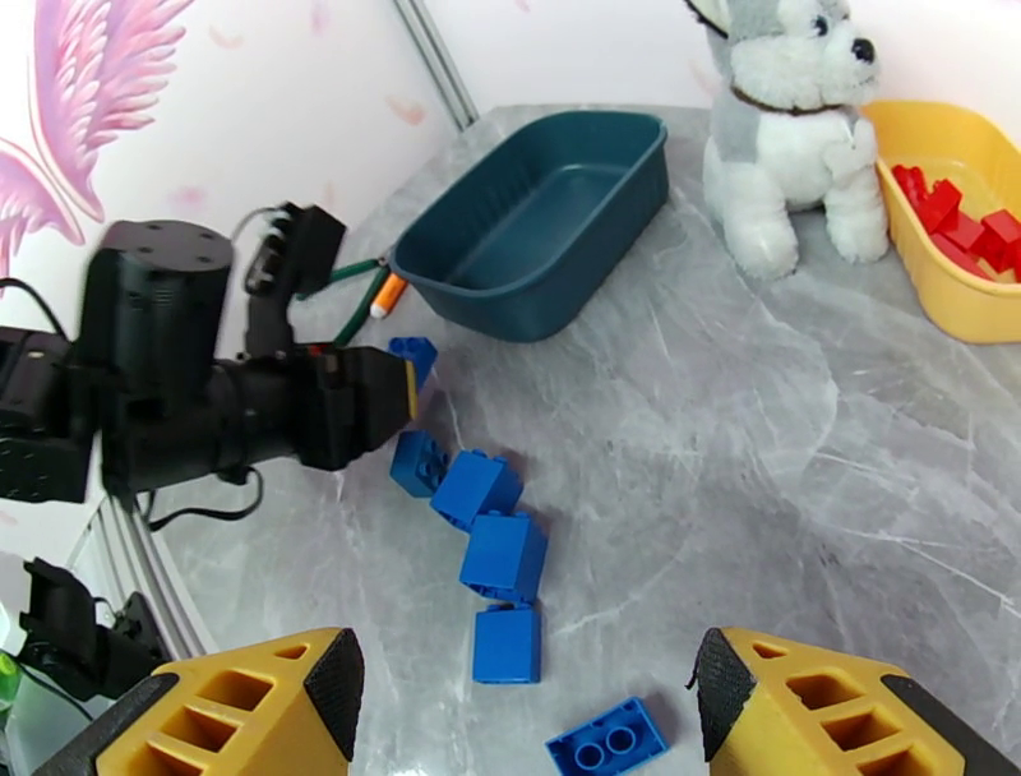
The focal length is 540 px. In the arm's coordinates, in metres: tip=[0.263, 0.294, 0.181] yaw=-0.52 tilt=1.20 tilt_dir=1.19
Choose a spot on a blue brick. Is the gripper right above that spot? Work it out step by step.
Blue brick: at (622, 739)
Spot straight below the gripper: (646, 713)
Gap right in the picture ≈ -0.012 m
Gap up in the picture ≈ -0.011 m
Picture right, in the arm's axes = (cos(yaw), sin(yaw)) = (cos(-0.52), sin(-0.52)) = (0.868, -0.497)
Picture up, in the arm's axes = (-sin(yaw), cos(yaw)) = (0.497, 0.868)
Move = gap right · picture right + gap up · picture up = -0.012 · (0.868, -0.497) + (-0.011) · (0.497, 0.868) = (-0.016, -0.004) m
New position = tip + move = (0.263, 0.294) + (-0.016, -0.004) = (0.247, 0.290) m
Length of the move = √((-0.016)² + (-0.004)²) = 0.016 m
Lined up (within 0.02 m)? 0.016 < 0.02, so yes
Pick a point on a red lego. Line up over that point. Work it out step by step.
Red lego: at (941, 206)
Spot straight below the gripper: (646, 713)
Gap right in the picture ≈ 0.268 m
Gap up in the picture ≈ 0.249 m
Picture right, in the arm's axes = (cos(yaw), sin(yaw)) = (cos(-0.52), sin(-0.52)) = (0.868, -0.497)
Picture up, in the arm's axes = (-sin(yaw), cos(yaw)) = (0.497, 0.868)
Move = gap right · picture right + gap up · picture up = 0.268 · (0.868, -0.497) + 0.249 · (0.497, 0.868) = (0.356, 0.083) m
New position = tip + move = (0.263, 0.294) + (0.356, 0.083) = (0.619, 0.377) m
Length of the move = √(0.356² + 0.083²) = 0.366 m
Lined up already (within 0.02 m)? 0.366 ≥ 0.02, so no
